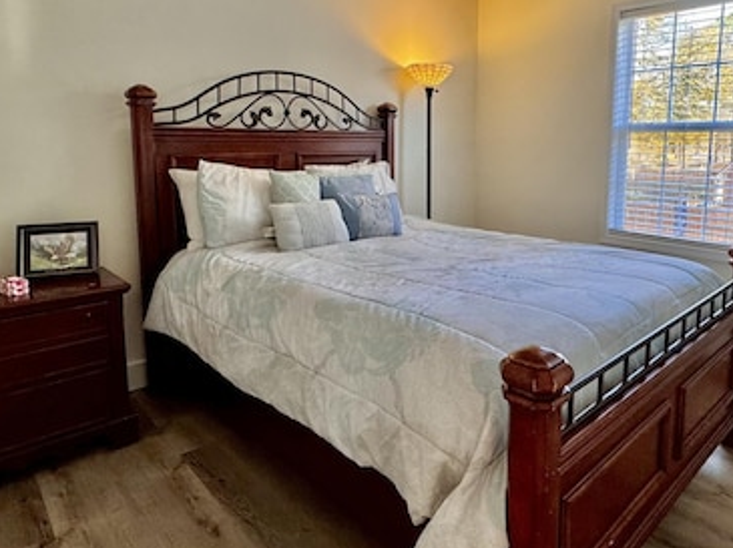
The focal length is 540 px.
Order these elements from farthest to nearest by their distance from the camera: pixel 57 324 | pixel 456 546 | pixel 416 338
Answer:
1. pixel 57 324
2. pixel 416 338
3. pixel 456 546

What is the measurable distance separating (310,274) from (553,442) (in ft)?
4.00

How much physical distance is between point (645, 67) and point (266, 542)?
129 inches

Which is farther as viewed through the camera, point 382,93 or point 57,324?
point 382,93

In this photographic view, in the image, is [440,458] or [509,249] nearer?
[440,458]

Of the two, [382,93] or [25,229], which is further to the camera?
[382,93]

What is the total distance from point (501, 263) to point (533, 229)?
2.00 m

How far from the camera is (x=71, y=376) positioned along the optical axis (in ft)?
7.79

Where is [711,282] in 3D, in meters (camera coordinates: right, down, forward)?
(1.39, 0.03, 2.08)

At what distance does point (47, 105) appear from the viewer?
2.57 m

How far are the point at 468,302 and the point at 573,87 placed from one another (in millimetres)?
2616

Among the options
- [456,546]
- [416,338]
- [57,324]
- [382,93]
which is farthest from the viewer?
[382,93]

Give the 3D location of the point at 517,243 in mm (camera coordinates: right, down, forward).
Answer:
(758, -161, 2648)

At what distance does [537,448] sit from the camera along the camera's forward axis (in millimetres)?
1116

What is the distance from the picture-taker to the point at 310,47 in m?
3.32

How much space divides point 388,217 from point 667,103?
1.92 metres

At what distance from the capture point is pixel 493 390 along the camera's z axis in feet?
4.25

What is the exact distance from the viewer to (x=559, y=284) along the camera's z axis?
6.11 ft

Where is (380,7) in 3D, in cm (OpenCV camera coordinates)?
(11, -186, 358)

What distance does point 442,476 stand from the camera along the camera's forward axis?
1373 millimetres

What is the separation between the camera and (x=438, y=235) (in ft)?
9.59

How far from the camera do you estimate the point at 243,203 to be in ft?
9.06

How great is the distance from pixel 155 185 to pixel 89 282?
0.63 meters
